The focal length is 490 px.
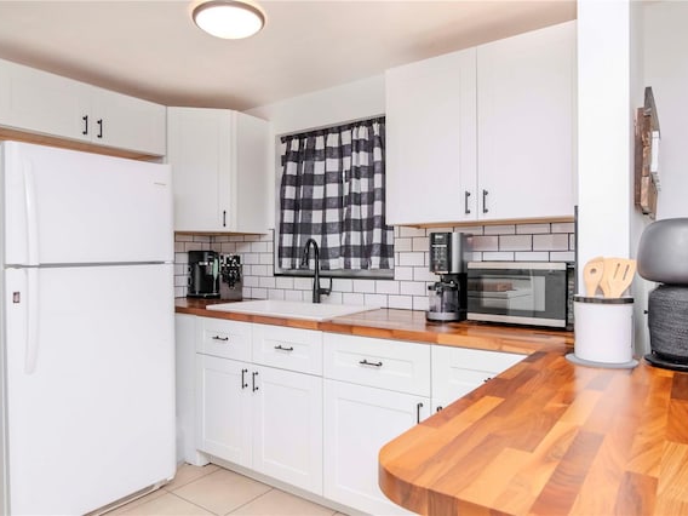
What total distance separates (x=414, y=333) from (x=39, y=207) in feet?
5.44

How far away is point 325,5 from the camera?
2.10 m

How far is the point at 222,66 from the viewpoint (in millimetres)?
2752

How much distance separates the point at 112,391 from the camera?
234 cm

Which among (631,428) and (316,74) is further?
(316,74)

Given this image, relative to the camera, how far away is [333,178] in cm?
320

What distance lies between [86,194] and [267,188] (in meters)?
1.39

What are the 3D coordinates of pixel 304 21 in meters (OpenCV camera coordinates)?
(-0.18, -1.07, 2.24)

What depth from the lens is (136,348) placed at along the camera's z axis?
8.02ft

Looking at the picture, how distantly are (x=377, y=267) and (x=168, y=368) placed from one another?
4.29 feet

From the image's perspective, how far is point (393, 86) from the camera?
2489 millimetres

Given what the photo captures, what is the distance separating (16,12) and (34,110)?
1.65 feet

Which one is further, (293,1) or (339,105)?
(339,105)

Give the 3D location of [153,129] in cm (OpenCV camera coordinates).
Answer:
(-118, -80, 302)

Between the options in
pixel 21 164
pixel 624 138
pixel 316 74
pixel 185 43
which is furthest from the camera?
pixel 316 74

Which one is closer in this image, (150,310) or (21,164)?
(21,164)

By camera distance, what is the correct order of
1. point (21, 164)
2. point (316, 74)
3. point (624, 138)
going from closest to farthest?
point (624, 138) → point (21, 164) → point (316, 74)

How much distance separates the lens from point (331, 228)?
3.21m

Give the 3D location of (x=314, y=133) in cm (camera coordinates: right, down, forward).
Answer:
(-20, -83, 329)

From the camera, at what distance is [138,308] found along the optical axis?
2452 millimetres

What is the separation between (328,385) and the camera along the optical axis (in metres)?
2.31

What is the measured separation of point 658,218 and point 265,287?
91.9 inches

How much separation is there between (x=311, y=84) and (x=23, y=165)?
170 centimetres
